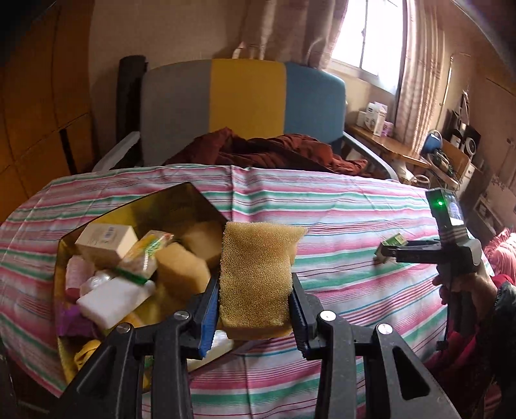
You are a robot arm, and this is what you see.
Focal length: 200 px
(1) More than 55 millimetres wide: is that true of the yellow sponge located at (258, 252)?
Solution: no
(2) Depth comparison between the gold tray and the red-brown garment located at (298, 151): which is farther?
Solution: the red-brown garment
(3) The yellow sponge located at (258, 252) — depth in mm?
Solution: 117 millimetres
